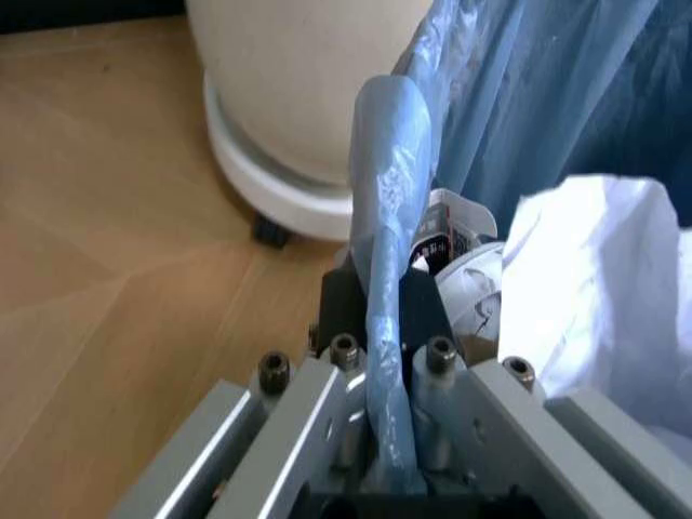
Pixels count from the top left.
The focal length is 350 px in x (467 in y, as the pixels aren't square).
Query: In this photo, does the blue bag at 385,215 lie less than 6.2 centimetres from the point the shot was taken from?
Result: No.
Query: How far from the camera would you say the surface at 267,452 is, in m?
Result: Around 0.069 metres.
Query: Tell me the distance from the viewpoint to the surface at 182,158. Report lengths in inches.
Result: Around 23.5 inches.
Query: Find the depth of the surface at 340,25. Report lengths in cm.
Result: Around 27.6 centimetres.
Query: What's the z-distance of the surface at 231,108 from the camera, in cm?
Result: Around 37.7 centimetres.
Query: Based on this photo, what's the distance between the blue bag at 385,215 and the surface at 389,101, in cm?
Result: Around 3.3 centimetres.
